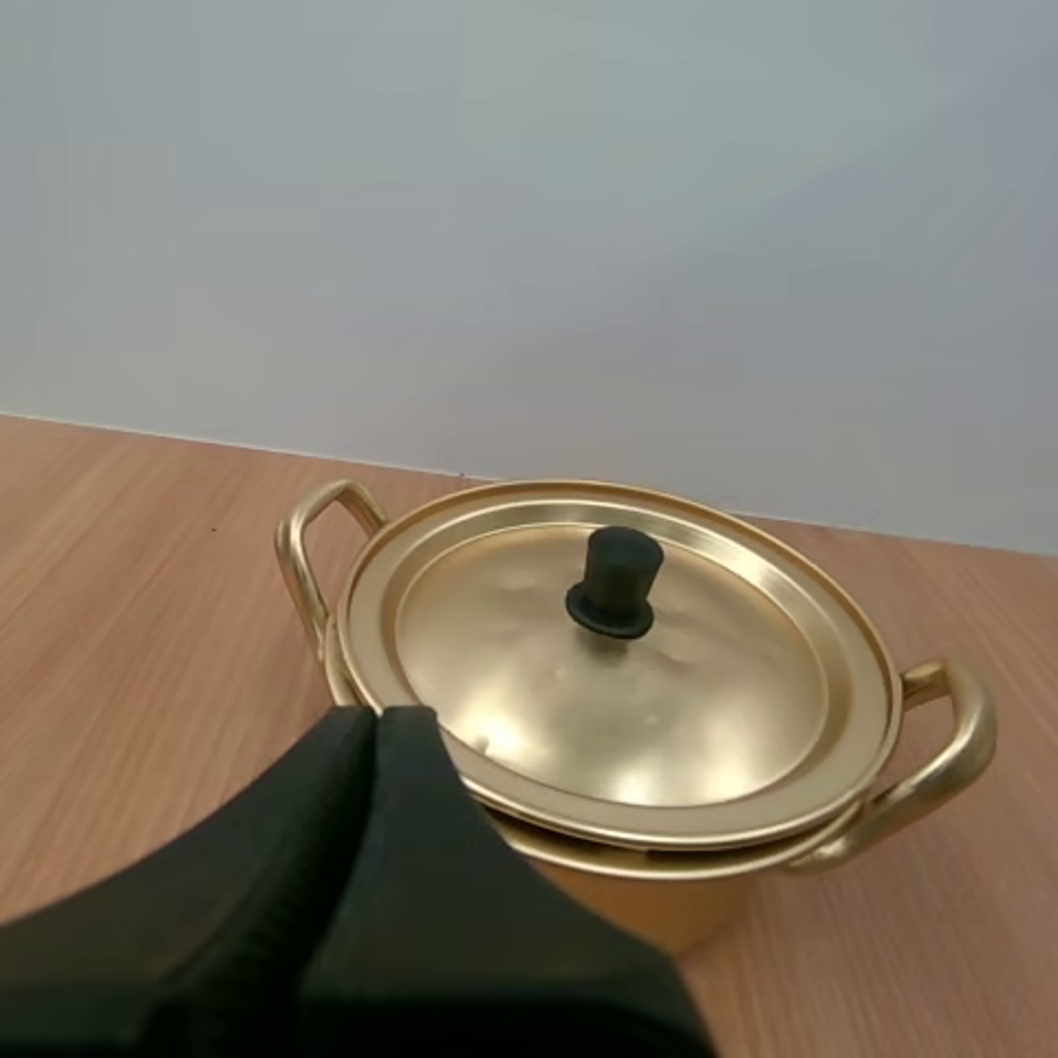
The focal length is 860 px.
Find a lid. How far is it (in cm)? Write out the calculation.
Pixel: (651, 684)
Endpoints: (351, 575), (886, 753)
Apparent size = √((886 - 351)² + (753 - 575)²) = 564 px
Physical size ≈ 16.0 cm
Depth = focal length · physical size / apparent size = 860 · 16.0 / 564 = 24.4 cm
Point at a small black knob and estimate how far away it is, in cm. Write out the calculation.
Pixel: (607, 605)
Endpoints: (603, 632), (629, 530)
Apparent size = √((629 - 603)² + (632 - 530)²) = 105 px
Physical size ≈ 3.0 cm
Depth = focal length · physical size / apparent size = 860 · 3.0 / 105 = 24.6 cm
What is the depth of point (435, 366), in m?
0.468
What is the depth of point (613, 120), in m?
0.400
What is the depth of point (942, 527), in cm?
49.8
